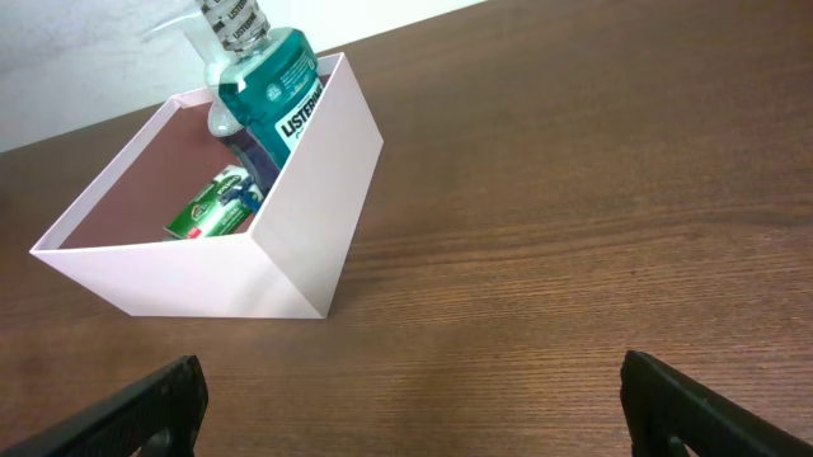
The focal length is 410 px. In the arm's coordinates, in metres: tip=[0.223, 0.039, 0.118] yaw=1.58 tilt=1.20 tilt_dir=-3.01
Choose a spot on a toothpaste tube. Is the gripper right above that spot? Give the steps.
Toothpaste tube: pixel (216, 211)
Where the gripper would land: below the picture
Error right in the picture ~ -0.209 m
Error up in the picture ~ 0.219 m
Picture right, in the arm's axes = (cos(yaw), sin(yaw)) = (cos(1.58), sin(1.58)) = (-0.009, 1.000)
Picture up, in the arm's axes = (-sin(yaw), cos(yaw)) = (-1.000, -0.009)
Move = error right * picture right + error up * picture up = -0.209 * (-0.009, 1.000) + 0.219 * (-1.000, -0.009) = (-0.217, -0.211) m
New position = tip + move = (0.223, 0.039) + (-0.217, -0.211) = (0.006, -0.172) m
Distance to move = sqrt((-0.217)**2 + (-0.211)**2) = 0.303 m
Lined up (within 0.02 m)? 0.303 >= 0.02, so no
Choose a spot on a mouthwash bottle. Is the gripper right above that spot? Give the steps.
Mouthwash bottle: pixel (269, 89)
Where the gripper would land: below the picture
Error right in the picture ~ -0.095 m
Error up in the picture ~ 0.208 m
Picture right, in the arm's axes = (cos(yaw), sin(yaw)) = (cos(1.58), sin(1.58)) = (-0.009, 1.000)
Picture up, in the arm's axes = (-sin(yaw), cos(yaw)) = (-1.000, -0.009)
Move = error right * picture right + error up * picture up = -0.095 * (-0.009, 1.000) + 0.208 * (-1.000, -0.009) = (-0.207, -0.097) m
New position = tip + move = (0.223, 0.039) + (-0.207, -0.097) = (0.016, -0.058) m
Distance to move = sqrt((-0.207)**2 + (-0.097)**2) = 0.229 m
Lined up (within 0.02 m)? 0.229 >= 0.02, so no
